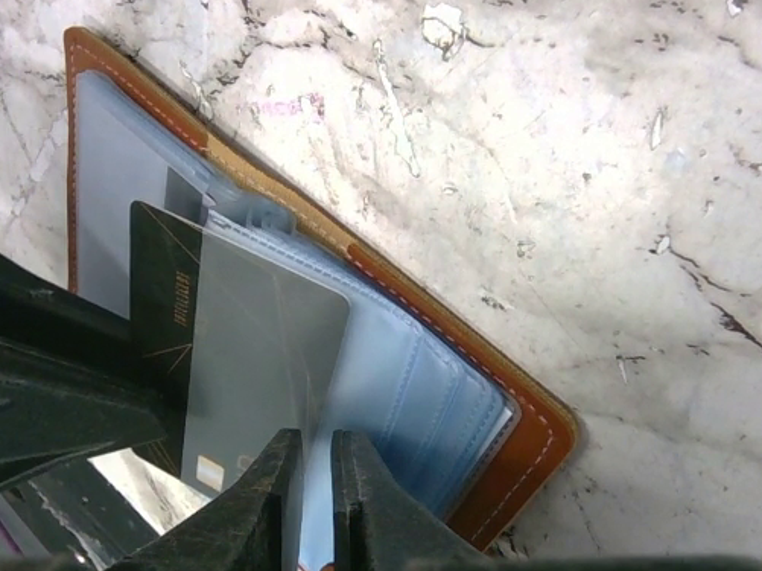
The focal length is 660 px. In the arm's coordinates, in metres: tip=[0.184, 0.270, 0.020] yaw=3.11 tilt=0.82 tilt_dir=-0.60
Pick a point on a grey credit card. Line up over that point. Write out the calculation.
Grey credit card: pixel (236, 325)
Spot straight below the gripper: (357, 420)
Gap right in the image ≈ -0.024 m
Gap up in the image ≈ 0.023 m
Image right, in the arm's axes = (cos(yaw), sin(yaw)) = (cos(3.11), sin(3.11)) = (-1.000, 0.032)
Image up, in the arm's axes = (-sin(yaw), cos(yaw)) = (-0.032, -1.000)
Move = gap right · image right + gap up · image up = -0.024 · (-1.000, 0.032) + 0.023 · (-0.032, -1.000) = (0.023, -0.024) m
Goal = tip + move = (0.184, 0.270) + (0.023, -0.024) = (0.207, 0.246) m
Distance to move = √(0.023² + (-0.024)²) = 0.033 m
Already lined up (within 0.02 m)? 0.033 ≥ 0.02, so no
